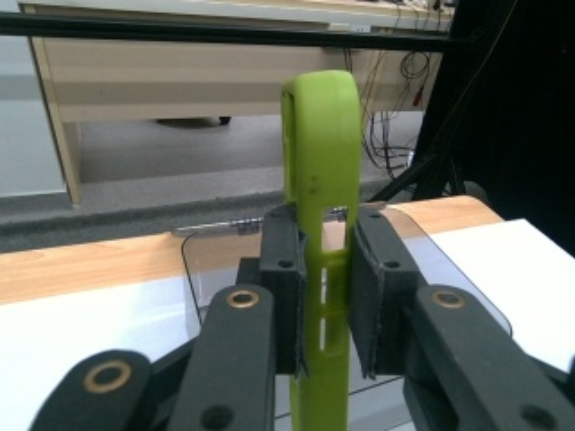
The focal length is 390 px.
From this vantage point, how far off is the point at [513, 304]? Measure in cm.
Roughly 46.0 cm

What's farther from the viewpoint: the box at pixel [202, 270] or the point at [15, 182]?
The point at [15, 182]

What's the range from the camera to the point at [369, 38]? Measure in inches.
Roughly 43.5 in

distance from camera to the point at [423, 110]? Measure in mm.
Roughly 1793 mm

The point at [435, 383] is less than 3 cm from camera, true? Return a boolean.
False

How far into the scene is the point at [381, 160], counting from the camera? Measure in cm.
Roughly 204.5 cm

